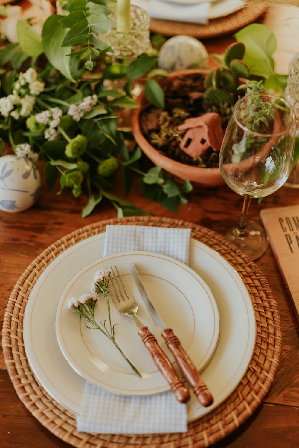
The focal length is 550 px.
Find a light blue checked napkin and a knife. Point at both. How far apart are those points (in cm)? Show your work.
Light blue checked napkin: at (137, 408), depth ≈ 58.3 cm
Knife: at (175, 347), depth ≈ 60.7 cm
Gap across the image ≈ 7.2 cm
Depth gap = 60.7 − 58.3 = 2.4 cm
Straight-line distance = √(gap across the image² + depth gap²) = √(7.2² + 2.4²) = 7.6 cm
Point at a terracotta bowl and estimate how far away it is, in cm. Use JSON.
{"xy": [165, 161], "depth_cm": 82.1}
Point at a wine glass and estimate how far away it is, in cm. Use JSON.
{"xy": [255, 162], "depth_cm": 69.5}
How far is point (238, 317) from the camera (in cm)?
65.5
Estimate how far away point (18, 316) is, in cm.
67.4
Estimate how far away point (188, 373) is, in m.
0.58
